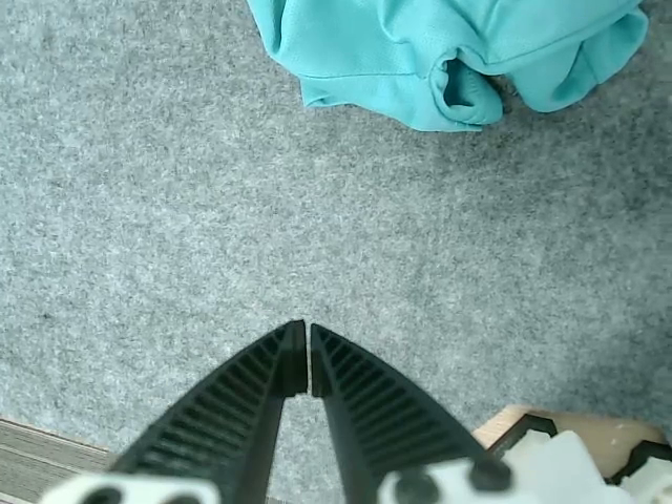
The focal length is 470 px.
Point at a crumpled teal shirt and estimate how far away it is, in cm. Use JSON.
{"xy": [420, 47], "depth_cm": 18.3}
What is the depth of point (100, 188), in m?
0.268
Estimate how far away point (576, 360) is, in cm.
22.6
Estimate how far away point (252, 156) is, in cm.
24.6
